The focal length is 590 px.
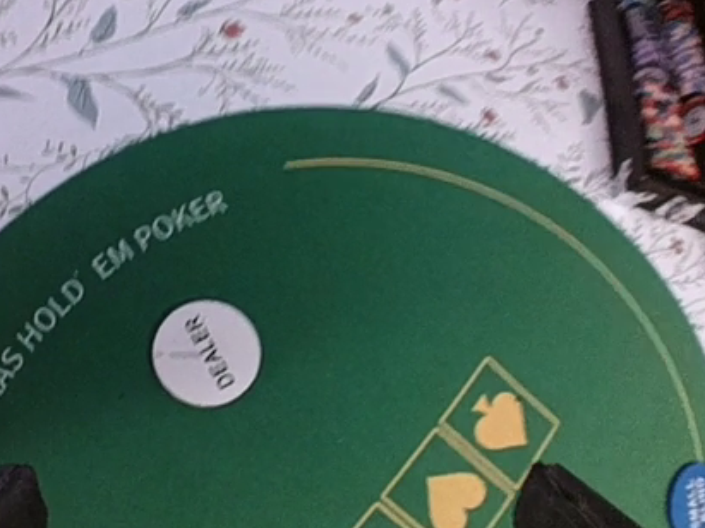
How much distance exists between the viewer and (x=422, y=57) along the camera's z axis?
0.350 m

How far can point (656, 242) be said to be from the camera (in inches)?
13.92

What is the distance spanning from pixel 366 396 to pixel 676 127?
0.872 ft

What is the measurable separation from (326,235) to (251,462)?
11.4 centimetres

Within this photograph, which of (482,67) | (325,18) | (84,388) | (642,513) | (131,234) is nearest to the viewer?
(84,388)

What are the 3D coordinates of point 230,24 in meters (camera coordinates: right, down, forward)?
(-0.070, -0.141, 0.319)

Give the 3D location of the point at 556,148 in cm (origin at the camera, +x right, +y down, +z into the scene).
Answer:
(13.2, -7.1, 35.5)

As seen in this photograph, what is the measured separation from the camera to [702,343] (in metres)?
0.339

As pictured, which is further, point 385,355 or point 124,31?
point 124,31

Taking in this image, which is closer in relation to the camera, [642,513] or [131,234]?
[131,234]

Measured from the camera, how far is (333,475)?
24.9 centimetres

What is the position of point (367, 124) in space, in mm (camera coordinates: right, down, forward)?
(9, -77, 318)

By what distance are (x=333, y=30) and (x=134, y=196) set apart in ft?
0.534

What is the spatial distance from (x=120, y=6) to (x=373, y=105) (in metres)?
0.162

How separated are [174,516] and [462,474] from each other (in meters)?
0.133

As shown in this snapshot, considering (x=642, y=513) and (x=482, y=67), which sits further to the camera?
(x=482, y=67)

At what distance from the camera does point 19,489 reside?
0.084 metres

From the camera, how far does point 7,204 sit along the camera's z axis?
247 millimetres

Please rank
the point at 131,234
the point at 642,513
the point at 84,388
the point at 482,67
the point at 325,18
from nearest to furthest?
the point at 84,388
the point at 131,234
the point at 642,513
the point at 325,18
the point at 482,67

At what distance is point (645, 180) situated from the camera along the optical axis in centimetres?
32.8

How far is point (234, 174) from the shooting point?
285 mm

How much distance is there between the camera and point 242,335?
0.256 meters

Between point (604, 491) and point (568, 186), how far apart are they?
18.0 cm
